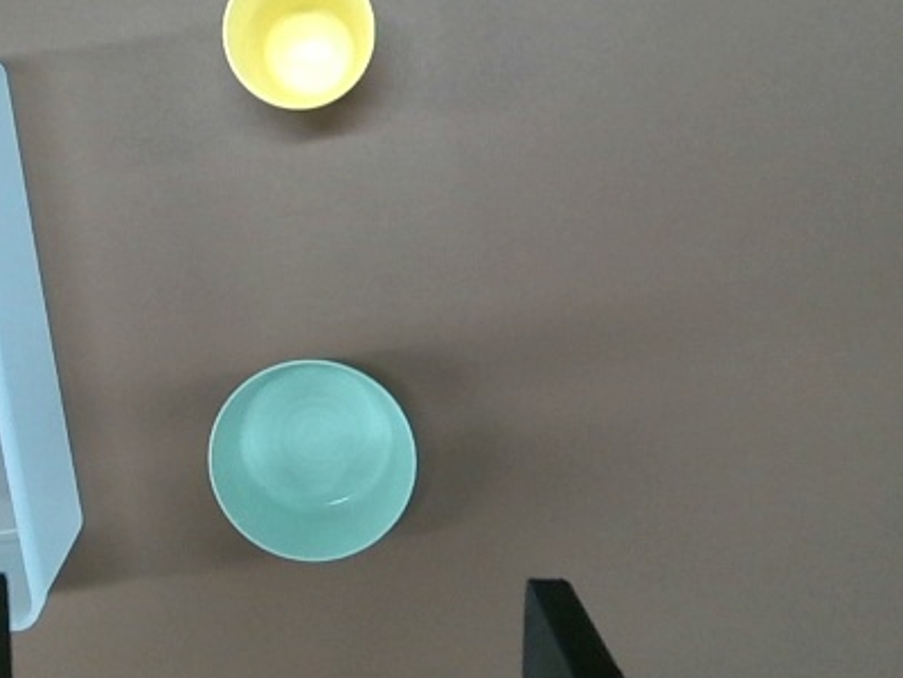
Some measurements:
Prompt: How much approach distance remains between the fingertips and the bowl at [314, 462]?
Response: around 37.3 centimeters

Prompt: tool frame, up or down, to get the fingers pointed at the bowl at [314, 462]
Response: down

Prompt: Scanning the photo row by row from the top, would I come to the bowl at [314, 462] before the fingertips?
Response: yes

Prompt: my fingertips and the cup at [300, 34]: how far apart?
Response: around 39.5 centimeters

